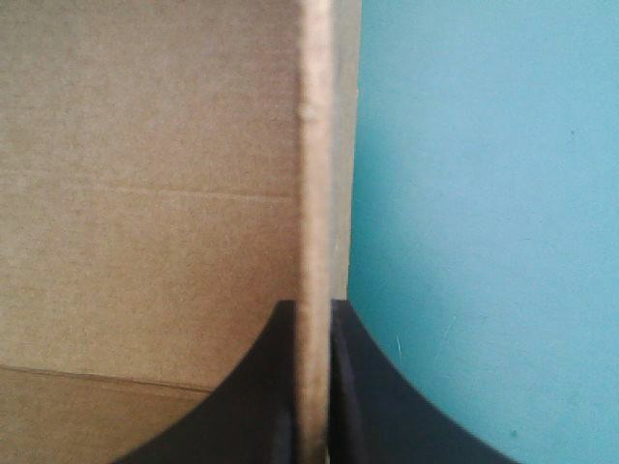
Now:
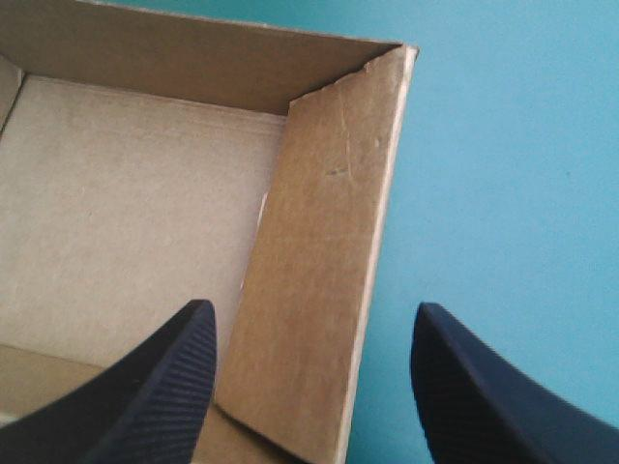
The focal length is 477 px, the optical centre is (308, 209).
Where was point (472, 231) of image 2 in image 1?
[466, 197]
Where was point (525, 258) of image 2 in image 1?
[522, 226]
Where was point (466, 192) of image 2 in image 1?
[463, 154]
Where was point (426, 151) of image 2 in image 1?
[421, 108]
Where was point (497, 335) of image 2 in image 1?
[485, 306]
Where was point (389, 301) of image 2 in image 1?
[375, 268]
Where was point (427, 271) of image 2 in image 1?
[415, 238]
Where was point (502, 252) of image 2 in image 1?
[497, 220]
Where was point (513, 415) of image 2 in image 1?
on the gripper
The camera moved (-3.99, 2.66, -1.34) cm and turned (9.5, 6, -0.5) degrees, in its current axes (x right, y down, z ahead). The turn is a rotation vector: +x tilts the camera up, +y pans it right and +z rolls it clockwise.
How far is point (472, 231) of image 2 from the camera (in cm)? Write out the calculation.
Match in image 1: (466, 197)
Lens distortion: small
Corrected for the turn = (466, 197) rotated by (-9.5, -6, 0.5) degrees = (413, 277)
Disparity in x = 413 − 472 = -59 px
Pixels from centre = 413 − 308 = 105 px
Depth = (focal length × move right − pixels from centre × move ahead) / disparity = (477 × (-3.99) − 105 × (-1.34)) / (-59) = (-1903.23 − (-140.7)) / (-59) = -1762.53 / (-59) = 29.9 cm
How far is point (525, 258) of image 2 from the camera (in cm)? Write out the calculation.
Match in image 1: (522, 226)
Lens distortion: small
Corrected for the turn = (522, 226) rotated by (-9.5, -6, 0.5) degrees = (467, 306)
Disparity in x = 467 − 525 = -58 px
Pixels from centre = 467 − 308 = 159 px
Depth = (focal length × move right − pixels from centre × move ahead) / disparity = (477 × (-3.99) − 159 × (-1.34)) / (-58) = (-1903.23 − (-213.06)) / (-58) = -1690.17 / (-58) = 29.1 cm
